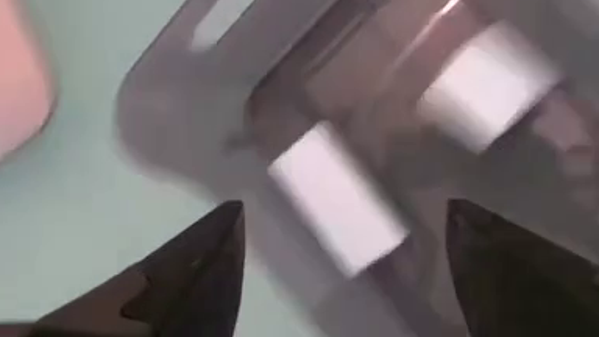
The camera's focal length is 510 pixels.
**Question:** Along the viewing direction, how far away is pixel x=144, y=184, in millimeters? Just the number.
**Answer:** 273

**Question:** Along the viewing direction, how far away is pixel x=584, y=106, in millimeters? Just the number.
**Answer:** 195

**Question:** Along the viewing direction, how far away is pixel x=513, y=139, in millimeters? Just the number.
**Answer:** 205

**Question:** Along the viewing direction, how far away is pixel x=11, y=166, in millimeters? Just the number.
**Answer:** 305

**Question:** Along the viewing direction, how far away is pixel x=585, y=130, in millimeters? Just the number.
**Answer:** 196

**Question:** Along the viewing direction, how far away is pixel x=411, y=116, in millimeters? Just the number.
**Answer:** 219

